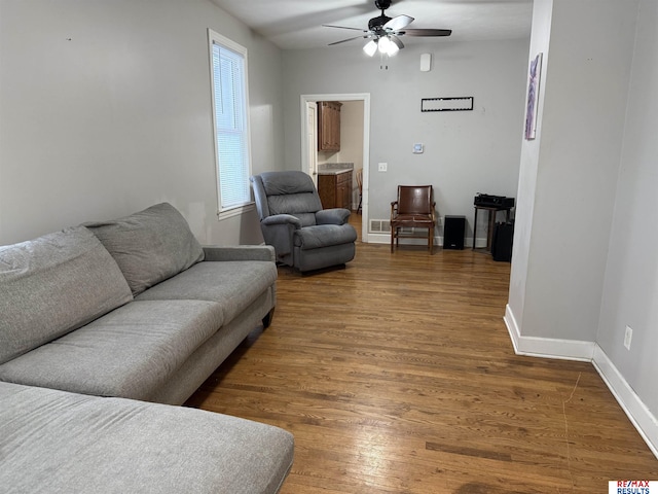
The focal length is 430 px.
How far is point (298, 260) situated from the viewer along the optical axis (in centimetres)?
438

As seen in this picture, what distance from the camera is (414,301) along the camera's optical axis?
3.75 meters

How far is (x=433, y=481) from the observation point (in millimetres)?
1701

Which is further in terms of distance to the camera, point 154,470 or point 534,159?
point 534,159

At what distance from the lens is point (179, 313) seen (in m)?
2.04

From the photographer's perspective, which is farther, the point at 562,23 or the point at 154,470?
the point at 562,23

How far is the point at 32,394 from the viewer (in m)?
1.40

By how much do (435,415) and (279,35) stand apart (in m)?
4.61

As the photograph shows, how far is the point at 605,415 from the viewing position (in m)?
2.12

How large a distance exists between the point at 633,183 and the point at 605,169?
0.24 meters

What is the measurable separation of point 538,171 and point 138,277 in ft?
7.89

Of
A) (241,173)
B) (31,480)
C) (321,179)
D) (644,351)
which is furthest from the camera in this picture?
(321,179)

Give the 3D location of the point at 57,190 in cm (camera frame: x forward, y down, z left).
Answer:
(238, -31, 152)

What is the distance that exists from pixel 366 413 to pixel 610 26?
2.44 metres

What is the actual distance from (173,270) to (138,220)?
366 millimetres

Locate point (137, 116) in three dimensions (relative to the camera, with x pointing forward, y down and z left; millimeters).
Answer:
(3006, -920, 1356)

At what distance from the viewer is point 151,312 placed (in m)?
2.06

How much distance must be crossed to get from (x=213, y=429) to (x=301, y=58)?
5.53 m

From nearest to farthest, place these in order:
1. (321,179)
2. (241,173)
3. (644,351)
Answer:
(644,351)
(241,173)
(321,179)

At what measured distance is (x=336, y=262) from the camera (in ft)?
15.2

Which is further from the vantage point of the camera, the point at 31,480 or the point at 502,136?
the point at 502,136

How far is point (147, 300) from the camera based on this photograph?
2285mm

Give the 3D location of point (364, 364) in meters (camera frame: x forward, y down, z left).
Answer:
(2.63, 0.73, -0.22)
